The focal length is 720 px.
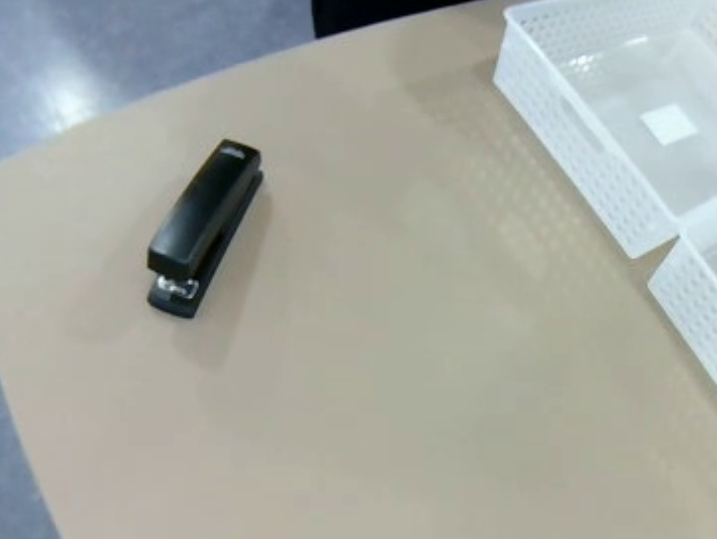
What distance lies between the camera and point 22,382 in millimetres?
421

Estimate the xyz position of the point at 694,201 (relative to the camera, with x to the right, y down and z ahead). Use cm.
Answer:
(27.9, -6.3, 55.8)

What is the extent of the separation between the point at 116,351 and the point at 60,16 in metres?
1.737

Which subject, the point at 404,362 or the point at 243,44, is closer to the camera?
the point at 404,362

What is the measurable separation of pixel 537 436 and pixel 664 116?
33.5cm

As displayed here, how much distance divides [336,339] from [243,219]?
0.355ft

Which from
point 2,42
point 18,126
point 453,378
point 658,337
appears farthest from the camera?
point 2,42

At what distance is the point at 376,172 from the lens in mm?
528

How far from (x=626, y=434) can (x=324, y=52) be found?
0.381m

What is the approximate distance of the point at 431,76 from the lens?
1.912 feet

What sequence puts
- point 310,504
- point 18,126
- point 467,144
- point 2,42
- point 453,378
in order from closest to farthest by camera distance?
point 310,504 → point 453,378 → point 467,144 → point 18,126 → point 2,42

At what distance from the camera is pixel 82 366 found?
1.415ft

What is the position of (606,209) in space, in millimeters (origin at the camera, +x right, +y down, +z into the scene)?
(186, -48, 522)

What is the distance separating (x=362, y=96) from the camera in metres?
0.562

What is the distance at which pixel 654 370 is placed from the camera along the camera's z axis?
0.478 meters

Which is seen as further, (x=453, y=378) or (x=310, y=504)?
(x=453, y=378)

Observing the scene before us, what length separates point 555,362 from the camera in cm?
47.2

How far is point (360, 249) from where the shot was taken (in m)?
0.494

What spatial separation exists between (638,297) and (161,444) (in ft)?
1.149

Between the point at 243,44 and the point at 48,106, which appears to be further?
the point at 243,44

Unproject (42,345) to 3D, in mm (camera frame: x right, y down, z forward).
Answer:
(-205, 43, 435)

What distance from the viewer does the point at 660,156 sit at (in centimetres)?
57.6

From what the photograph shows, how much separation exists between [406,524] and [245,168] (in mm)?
247
